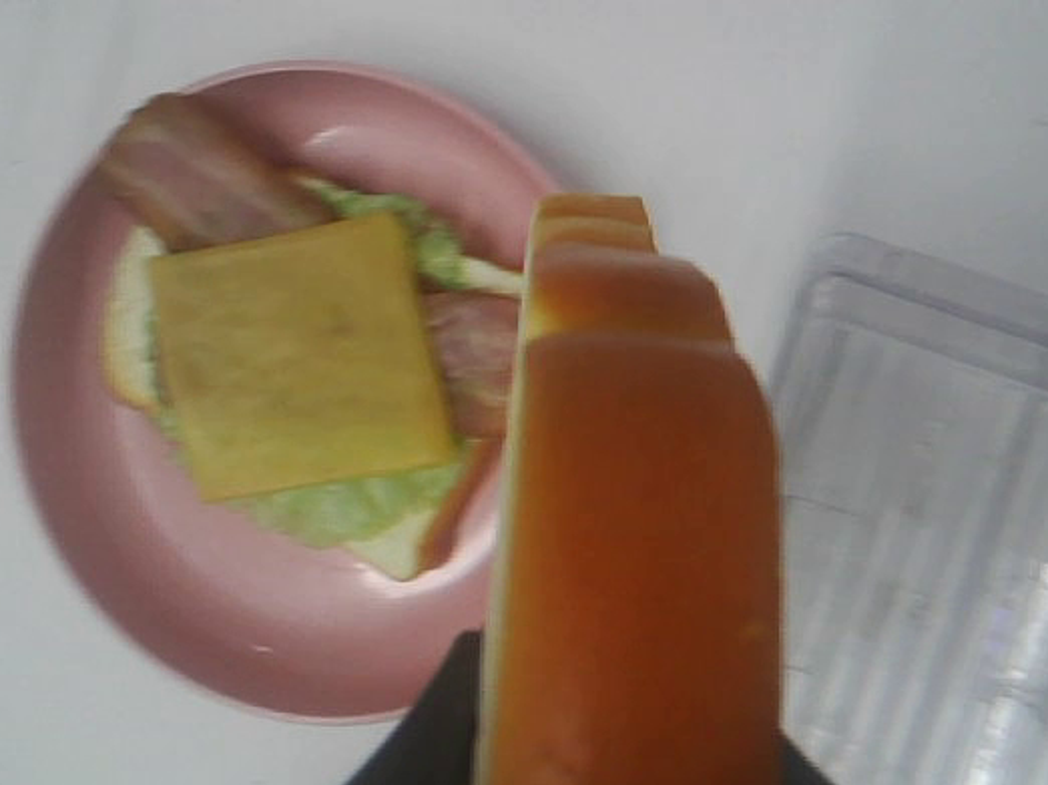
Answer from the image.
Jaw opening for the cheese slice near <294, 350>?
0.085 m
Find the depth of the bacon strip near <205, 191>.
0.316 m
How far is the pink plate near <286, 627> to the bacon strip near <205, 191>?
0.144 m
